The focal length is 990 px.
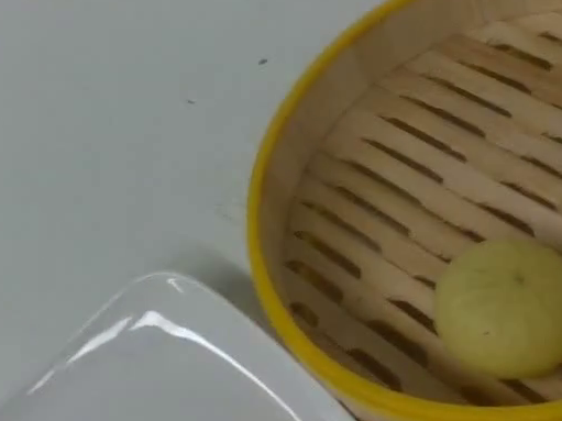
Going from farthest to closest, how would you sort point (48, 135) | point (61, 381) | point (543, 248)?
1. point (48, 135)
2. point (61, 381)
3. point (543, 248)

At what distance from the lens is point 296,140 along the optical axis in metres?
0.459

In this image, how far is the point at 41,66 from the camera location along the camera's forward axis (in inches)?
23.57

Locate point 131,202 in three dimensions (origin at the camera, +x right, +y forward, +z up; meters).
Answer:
(-0.077, 0.513, 0.004)

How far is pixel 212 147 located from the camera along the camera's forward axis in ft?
1.690

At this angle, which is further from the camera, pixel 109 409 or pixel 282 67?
pixel 282 67

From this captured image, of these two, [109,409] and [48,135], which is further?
[48,135]

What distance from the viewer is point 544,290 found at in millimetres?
380

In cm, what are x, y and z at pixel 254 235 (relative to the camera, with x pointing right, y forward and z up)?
(-1.1, 42.0, -1.1)

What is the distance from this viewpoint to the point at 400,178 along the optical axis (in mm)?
454

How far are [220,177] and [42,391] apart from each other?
13.7cm

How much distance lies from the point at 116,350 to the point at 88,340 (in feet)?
0.049

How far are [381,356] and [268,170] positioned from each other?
0.315ft

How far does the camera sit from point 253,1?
0.579m

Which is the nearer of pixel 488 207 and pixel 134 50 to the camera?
pixel 488 207

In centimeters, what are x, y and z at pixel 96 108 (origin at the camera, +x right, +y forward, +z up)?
(-10.4, 56.1, 5.8)

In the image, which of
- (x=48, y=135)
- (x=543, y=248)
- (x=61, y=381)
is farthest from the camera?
(x=48, y=135)

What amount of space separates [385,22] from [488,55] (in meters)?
0.050

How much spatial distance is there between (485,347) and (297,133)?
14.0 centimetres

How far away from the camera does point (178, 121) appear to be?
0.534m

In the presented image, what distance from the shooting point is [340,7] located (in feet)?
1.819

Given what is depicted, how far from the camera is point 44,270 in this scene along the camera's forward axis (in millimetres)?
509

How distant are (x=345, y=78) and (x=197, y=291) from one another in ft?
0.400
